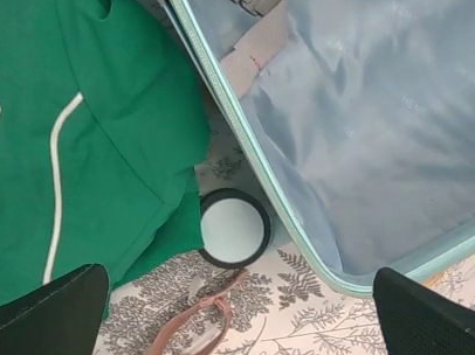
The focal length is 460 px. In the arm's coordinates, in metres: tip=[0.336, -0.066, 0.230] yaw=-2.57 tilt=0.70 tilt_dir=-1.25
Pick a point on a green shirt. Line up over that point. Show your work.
Green shirt: at (5, 134)
Going straight down, the gripper lands at: (189, 196)
Gap right in the image ≈ -0.111 m
Gap up in the image ≈ 0.042 m
Image right, in the arm's axes = (cos(yaw), sin(yaw)) = (cos(-2.57), sin(-2.57)) = (-0.841, -0.541)
Image up, in the arm's axes = (-sin(yaw), cos(yaw)) = (0.541, -0.841)
Move = gap right * image right + gap up * image up = -0.111 * (-0.841, -0.541) + 0.042 * (0.541, -0.841) = (0.116, 0.025) m
Goal = tip + move = (0.336, -0.066) + (0.116, 0.025) = (0.452, -0.041) m
Distance to move = sqrt(0.116^2 + 0.025^2) = 0.119 m
Lined up before the move (within 0.02 m)? 0.119 >= 0.02, so no
